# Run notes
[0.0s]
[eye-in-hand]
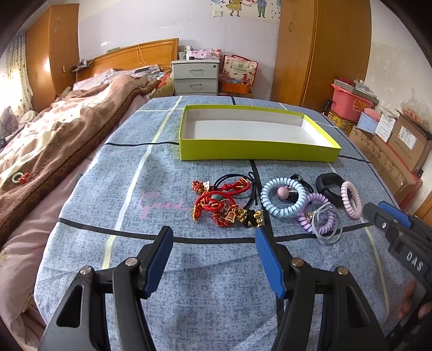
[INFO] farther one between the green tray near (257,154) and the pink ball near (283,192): the green tray
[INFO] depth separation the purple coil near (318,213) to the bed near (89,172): 55 mm
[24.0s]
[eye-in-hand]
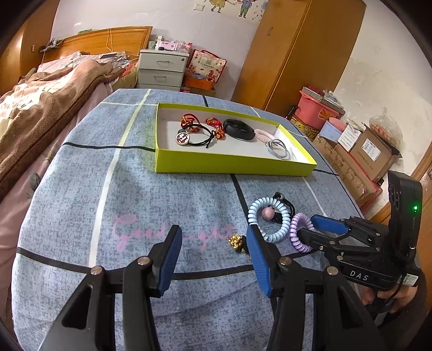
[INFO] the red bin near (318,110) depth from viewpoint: 893 mm
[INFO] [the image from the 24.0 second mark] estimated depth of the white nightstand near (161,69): 1023 mm
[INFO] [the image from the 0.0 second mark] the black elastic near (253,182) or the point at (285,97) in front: the black elastic near (253,182)
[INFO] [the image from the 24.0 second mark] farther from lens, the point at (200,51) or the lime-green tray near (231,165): the point at (200,51)
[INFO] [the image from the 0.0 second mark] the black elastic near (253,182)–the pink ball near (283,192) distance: 38 mm
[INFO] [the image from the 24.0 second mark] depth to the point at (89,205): 131 mm
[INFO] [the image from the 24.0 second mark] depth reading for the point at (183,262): 127 mm
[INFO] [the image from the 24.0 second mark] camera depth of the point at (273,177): 248 mm
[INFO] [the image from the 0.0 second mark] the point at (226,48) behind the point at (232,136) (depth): 1013 mm
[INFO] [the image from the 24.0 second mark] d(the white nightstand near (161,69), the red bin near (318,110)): 1211 mm
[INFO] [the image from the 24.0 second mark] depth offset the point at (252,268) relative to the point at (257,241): 41 mm
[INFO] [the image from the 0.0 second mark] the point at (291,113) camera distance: 328 mm
